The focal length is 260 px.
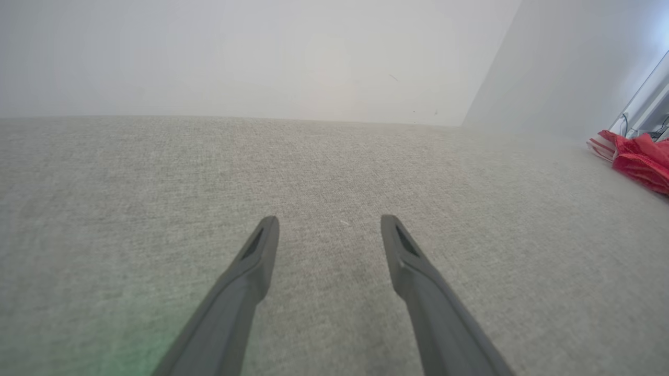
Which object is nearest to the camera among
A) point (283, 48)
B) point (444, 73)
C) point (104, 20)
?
point (104, 20)

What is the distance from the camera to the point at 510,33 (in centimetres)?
52.4

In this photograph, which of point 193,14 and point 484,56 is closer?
point 193,14

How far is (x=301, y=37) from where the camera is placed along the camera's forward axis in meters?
0.390

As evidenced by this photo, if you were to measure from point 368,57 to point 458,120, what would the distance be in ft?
1.010

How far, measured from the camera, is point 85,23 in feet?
0.937

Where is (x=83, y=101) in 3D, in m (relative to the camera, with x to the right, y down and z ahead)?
(-0.333, -0.108, 0.330)

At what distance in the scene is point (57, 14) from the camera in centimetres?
27.0

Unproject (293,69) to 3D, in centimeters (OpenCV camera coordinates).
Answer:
(-6.2, -18.1, 41.4)

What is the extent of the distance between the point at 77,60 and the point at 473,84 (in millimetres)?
697

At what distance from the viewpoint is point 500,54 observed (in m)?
0.547

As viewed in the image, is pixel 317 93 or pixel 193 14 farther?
pixel 317 93

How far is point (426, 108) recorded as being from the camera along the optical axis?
22.54 inches

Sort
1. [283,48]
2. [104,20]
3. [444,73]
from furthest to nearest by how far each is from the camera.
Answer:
[444,73]
[283,48]
[104,20]

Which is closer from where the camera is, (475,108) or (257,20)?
(257,20)

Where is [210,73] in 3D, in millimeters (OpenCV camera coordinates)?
(-177, -158, 371)

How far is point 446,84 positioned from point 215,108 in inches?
18.40

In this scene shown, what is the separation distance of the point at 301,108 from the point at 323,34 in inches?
4.87

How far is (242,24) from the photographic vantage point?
34.9cm

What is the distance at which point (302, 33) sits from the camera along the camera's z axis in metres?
0.385

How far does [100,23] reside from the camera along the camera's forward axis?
291mm

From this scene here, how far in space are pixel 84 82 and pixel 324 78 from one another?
0.336 m

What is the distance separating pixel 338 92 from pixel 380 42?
0.110 meters
